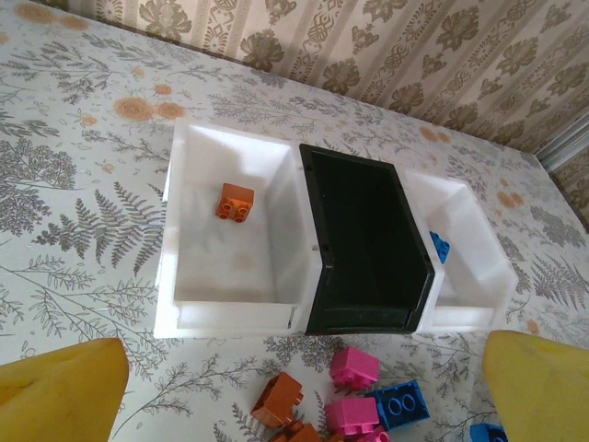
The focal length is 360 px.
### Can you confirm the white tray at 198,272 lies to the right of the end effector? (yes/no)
no

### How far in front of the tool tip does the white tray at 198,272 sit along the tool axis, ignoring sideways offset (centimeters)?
20.3

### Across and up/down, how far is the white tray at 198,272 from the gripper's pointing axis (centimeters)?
9.3 left and 11.1 down

